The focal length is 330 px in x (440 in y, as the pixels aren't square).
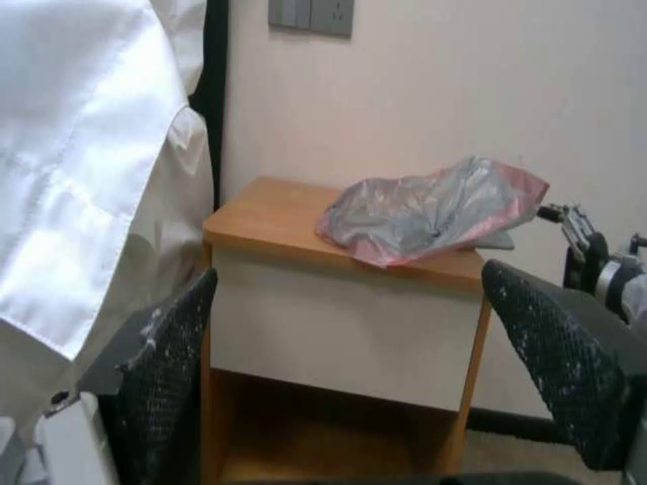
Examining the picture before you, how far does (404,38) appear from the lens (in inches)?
26.12

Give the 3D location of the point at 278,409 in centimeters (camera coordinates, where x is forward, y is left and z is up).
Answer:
(74.1, 10.5, -27.2)

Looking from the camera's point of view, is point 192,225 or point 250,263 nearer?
point 250,263

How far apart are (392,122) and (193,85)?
40.0 centimetres

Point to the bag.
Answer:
[431,209]

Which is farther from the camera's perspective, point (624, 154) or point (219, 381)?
point (624, 154)

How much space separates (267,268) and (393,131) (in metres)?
0.407

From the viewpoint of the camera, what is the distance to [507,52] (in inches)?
26.13

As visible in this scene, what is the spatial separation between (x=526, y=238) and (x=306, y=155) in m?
0.523

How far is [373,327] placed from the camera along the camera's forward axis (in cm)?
45.6

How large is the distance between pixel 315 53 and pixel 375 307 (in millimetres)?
438

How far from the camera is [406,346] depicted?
1.512 feet

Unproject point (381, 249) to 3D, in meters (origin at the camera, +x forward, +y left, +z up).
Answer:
(0.410, -0.072, -0.001)

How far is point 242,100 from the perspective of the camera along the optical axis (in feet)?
2.306

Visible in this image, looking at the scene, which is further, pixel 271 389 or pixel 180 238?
pixel 271 389

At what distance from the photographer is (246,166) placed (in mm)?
740

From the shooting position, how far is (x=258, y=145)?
72.6 centimetres

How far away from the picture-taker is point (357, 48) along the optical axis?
67.0 centimetres
